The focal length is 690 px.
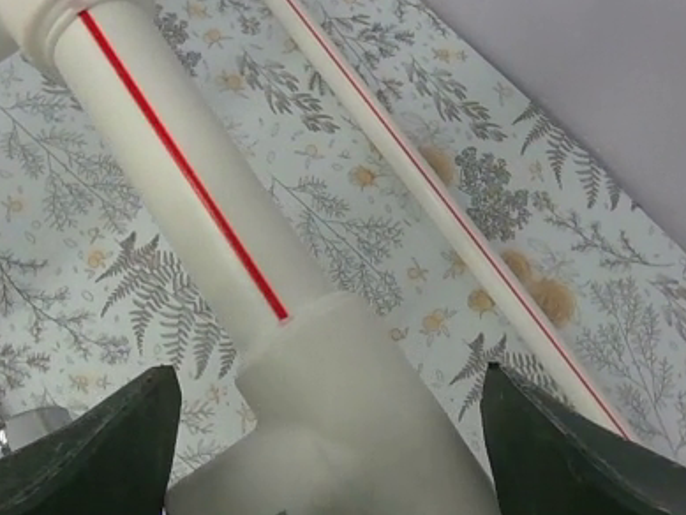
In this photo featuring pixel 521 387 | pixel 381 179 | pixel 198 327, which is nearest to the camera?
pixel 521 387

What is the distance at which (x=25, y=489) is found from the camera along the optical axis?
82 mm

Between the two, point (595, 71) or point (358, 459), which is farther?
point (595, 71)

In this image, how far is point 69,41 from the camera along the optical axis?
0.155 meters

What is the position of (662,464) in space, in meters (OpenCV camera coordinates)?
(0.043, 0.028, 0.091)

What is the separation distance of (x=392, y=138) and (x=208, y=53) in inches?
6.78

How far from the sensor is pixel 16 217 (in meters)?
0.544

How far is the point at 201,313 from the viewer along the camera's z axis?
1.750 feet

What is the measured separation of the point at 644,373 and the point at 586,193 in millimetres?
155

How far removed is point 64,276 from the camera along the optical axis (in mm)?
534

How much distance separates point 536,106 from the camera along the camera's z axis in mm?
604

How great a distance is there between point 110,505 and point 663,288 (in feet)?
1.813

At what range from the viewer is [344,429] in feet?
0.436

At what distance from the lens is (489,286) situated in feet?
1.823

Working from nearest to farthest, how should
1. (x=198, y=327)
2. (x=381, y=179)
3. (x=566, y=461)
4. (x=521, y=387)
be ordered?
1. (x=566, y=461)
2. (x=521, y=387)
3. (x=198, y=327)
4. (x=381, y=179)

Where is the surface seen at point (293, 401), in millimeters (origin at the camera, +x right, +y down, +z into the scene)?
(-10, 28, 135)

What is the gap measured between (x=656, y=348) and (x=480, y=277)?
153 mm

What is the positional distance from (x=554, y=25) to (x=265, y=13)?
0.796 feet

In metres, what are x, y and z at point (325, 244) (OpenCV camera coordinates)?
(-0.014, -0.010, 0.556)

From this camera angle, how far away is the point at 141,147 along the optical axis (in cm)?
14.8

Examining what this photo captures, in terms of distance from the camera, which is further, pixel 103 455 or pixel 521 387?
pixel 521 387

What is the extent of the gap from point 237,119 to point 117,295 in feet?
0.574
